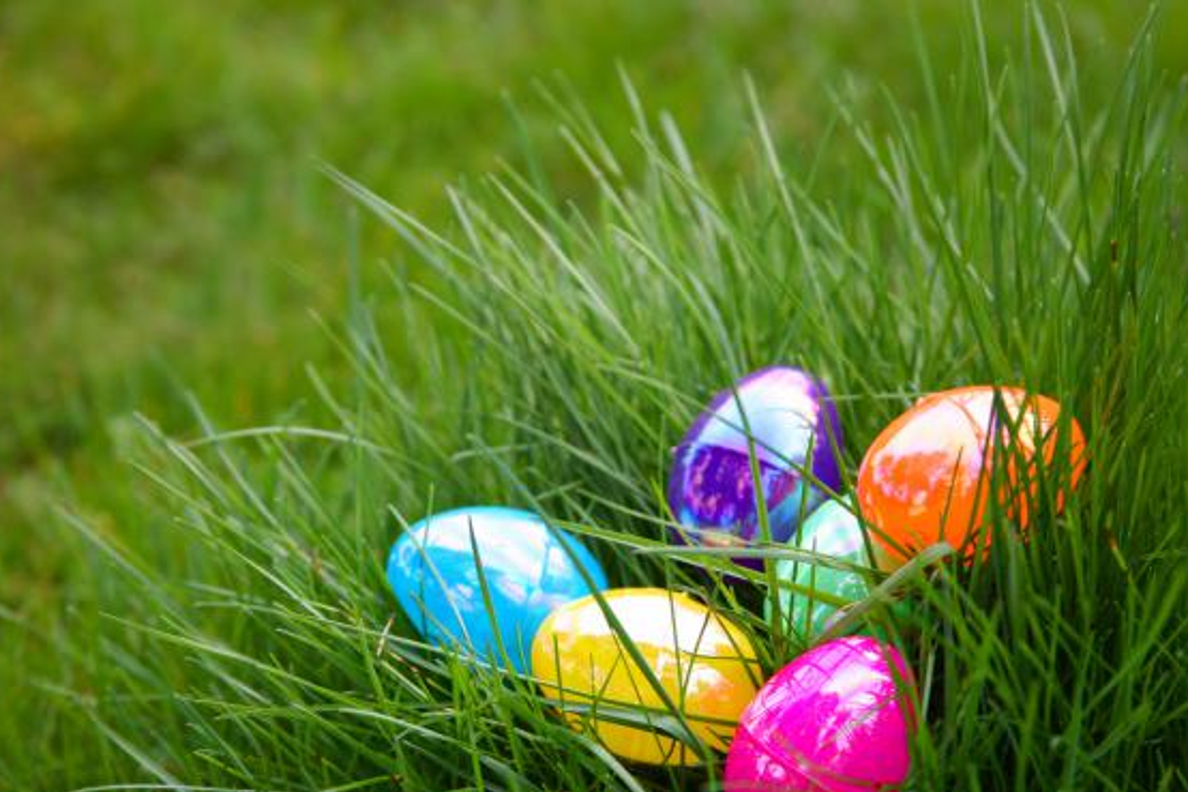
Q: Measure the width of the easter egg @ (959,468) from the image. Roughly is fine.
A: 40 mm
Q: Can the hand, opened 20 mm, get around the blue easter egg @ (507,572)? (yes/no)
A: No
Q: I need the width of the yellow easter egg @ (629,690). Roughly is fine.
A: 43 mm
